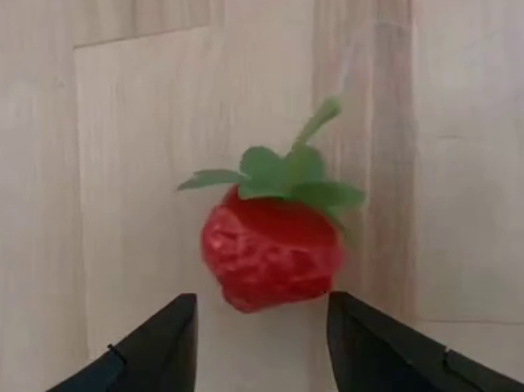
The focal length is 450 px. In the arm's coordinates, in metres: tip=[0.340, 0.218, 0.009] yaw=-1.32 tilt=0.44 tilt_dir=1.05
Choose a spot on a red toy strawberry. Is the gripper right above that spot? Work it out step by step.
Red toy strawberry: at (268, 234)
Spot straight below the gripper: (260, 310)
Gap right in the image: about 0.005 m
Gap up in the image: about 0.018 m
Image right, in the arm's axes = (cos(yaw), sin(yaw)) = (cos(-1.32), sin(-1.32)) = (0.248, -0.969)
Image up, in the arm's axes = (-sin(yaw), cos(yaw)) = (0.969, 0.248)
Move = gap right * image right + gap up * image up = 0.005 * (0.248, -0.969) + 0.018 * (0.969, 0.248) = (0.019, 0.000) m
New position = tip + move = (0.340, 0.218) + (0.019, 0.000) = (0.359, 0.218) m
Length of the move = sqrt(0.019^2 + 0.000^2) = 0.019 m
Lined up (within 0.02 m)? 0.019 < 0.02, so yes
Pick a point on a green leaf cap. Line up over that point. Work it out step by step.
Green leaf cap: at (288, 178)
Spot straight below the gripper: (260, 310)
Gap right in the image: about 0.004 m
Gap up in the image: about 0.033 m
Image right, in the arm's axes = (cos(yaw), sin(yaw)) = (cos(-1.32), sin(-1.32)) = (0.248, -0.969)
Image up, in the arm's axes = (-sin(yaw), cos(yaw)) = (0.969, 0.248)
Move = gap right * image right + gap up * image up = 0.004 * (0.248, -0.969) + 0.033 * (0.969, 0.248) = (0.033, 0.004) m
New position = tip + move = (0.340, 0.218) + (0.033, 0.004) = (0.373, 0.222) m
Length of the move = sqrt(0.033^2 + 0.004^2) = 0.033 m
Lined up before the move (within 0.02 m)? 0.033 >= 0.02, so no
